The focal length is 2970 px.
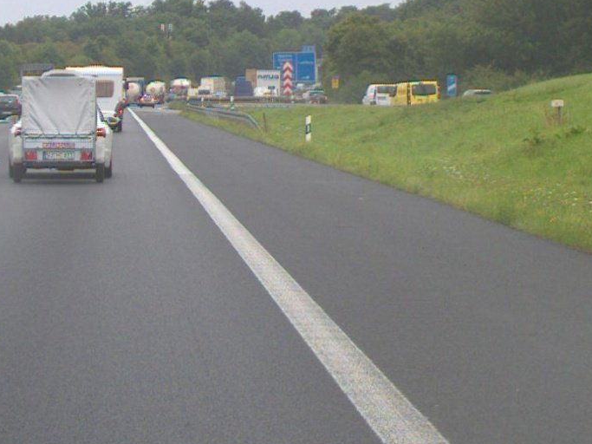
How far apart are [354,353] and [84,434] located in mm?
4344

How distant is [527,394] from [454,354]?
240 centimetres

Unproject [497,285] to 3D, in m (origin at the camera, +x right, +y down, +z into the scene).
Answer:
(1.58, 0.50, 23.57)

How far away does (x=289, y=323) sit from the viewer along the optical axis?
64.4 feet

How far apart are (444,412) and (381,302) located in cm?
726

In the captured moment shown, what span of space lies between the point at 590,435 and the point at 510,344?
187 inches

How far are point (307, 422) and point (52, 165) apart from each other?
119 feet

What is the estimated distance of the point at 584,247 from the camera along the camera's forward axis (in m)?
28.9

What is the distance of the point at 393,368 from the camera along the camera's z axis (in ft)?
54.0

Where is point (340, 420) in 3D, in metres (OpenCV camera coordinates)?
(0.20, 0.91, 13.75)

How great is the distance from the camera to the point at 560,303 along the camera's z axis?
2154 centimetres

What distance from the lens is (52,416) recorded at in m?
13.7

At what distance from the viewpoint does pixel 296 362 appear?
661 inches

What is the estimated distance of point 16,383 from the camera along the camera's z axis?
15.3 m

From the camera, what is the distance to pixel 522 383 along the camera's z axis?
15806 mm

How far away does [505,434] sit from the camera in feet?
43.9

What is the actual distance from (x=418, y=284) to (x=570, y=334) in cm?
460

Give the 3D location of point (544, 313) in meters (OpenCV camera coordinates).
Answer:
(1.70, 0.62, 20.53)
